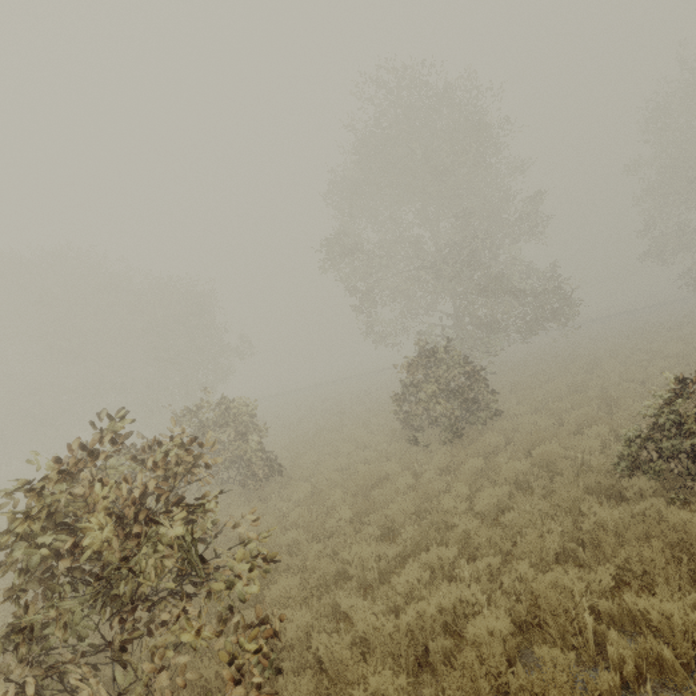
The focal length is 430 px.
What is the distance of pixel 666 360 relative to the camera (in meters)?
16.9

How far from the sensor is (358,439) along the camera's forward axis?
54.6ft

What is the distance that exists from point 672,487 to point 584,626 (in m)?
4.15

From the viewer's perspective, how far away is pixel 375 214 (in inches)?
1048

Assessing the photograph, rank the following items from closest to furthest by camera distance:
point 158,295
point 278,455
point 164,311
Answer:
point 278,455, point 164,311, point 158,295

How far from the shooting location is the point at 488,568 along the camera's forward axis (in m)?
6.77

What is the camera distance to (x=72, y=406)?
31.3 m

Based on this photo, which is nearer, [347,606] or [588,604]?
[588,604]

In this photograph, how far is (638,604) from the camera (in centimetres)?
500

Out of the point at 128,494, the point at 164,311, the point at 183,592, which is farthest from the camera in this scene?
the point at 164,311

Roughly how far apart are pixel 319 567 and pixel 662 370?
52.9 ft

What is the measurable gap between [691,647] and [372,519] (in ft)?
18.4

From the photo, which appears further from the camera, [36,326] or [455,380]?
[36,326]

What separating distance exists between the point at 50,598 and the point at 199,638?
1.89 meters

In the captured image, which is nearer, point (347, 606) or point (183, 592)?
point (183, 592)

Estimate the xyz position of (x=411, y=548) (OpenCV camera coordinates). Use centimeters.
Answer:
(111, 356, 753)

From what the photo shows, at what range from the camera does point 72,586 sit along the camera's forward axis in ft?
14.6

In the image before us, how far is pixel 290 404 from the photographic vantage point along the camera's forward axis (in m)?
33.9

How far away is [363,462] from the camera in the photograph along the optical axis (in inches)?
564
